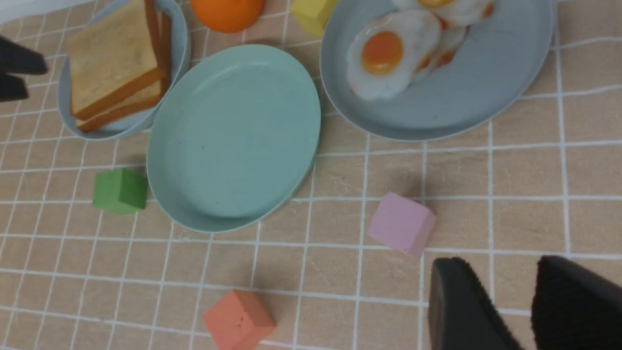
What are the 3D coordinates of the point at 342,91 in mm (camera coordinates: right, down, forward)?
(28, -74, 400)

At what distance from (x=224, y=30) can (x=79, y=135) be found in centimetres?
20.0

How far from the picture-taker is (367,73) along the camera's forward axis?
1.270 ft

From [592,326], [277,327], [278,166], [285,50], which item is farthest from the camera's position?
[285,50]

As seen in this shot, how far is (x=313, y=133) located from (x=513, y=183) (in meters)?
0.167

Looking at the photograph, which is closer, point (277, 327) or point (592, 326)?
point (592, 326)

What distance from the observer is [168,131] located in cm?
47.0

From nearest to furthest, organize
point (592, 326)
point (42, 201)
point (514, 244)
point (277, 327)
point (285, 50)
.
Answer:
point (592, 326) → point (514, 244) → point (277, 327) → point (285, 50) → point (42, 201)

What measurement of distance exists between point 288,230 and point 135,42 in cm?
27.1

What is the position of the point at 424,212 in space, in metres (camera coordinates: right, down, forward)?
(0.079, 0.026, 0.311)

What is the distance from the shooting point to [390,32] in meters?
0.382

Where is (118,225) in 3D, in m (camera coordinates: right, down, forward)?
(-0.197, 0.052, 0.469)

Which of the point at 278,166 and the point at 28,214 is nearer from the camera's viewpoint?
the point at 278,166

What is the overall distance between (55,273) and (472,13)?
0.478m

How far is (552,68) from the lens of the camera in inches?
13.41

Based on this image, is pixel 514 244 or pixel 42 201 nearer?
pixel 514 244

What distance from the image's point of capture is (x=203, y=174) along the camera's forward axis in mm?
443

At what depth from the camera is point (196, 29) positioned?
51.0 centimetres

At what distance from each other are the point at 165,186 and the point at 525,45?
1.112 ft

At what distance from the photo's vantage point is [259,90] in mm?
445

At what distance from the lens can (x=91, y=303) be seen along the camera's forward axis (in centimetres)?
45.0

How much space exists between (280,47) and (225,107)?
8.1 cm

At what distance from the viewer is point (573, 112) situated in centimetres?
32.5
